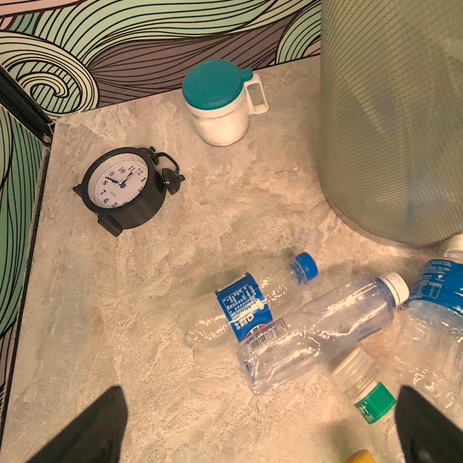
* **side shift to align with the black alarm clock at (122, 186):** Left: 189 millimeters.
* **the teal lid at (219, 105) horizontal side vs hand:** Left.
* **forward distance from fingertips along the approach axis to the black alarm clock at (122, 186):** 336 millimeters.
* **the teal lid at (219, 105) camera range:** 386 millimeters.
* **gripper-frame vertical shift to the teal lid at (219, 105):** Up: 50 millimeters.
